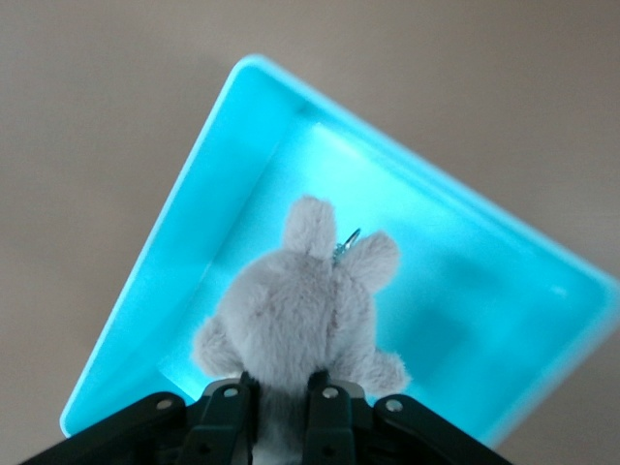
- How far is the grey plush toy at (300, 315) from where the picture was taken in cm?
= 14.1
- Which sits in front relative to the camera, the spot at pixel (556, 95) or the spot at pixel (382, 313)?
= spot at pixel (556, 95)
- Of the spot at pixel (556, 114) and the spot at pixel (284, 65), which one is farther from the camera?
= spot at pixel (284, 65)
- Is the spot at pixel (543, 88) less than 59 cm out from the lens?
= yep
